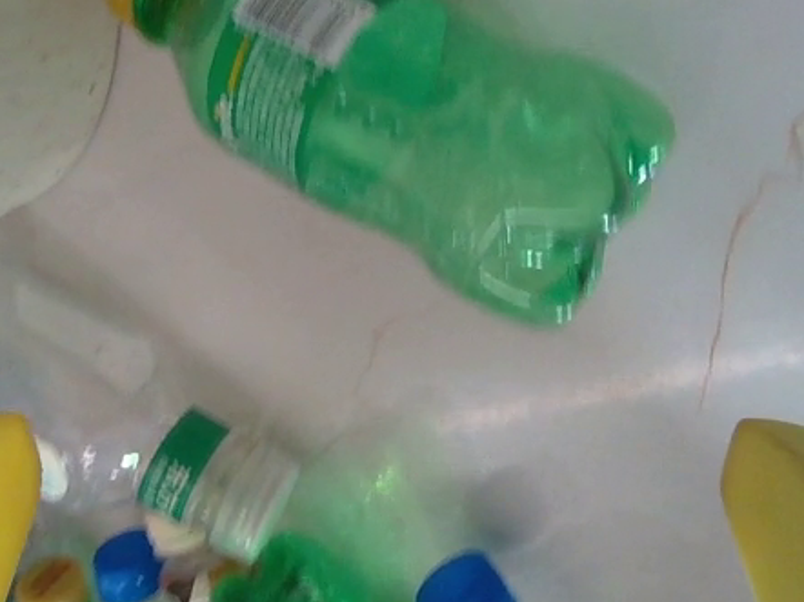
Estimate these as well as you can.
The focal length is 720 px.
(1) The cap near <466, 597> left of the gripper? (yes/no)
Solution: No.
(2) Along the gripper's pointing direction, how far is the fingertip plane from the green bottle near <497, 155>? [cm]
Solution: 6.5cm.
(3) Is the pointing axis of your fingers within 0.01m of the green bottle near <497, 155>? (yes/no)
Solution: No.
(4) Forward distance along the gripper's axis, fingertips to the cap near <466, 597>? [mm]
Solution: 78mm.
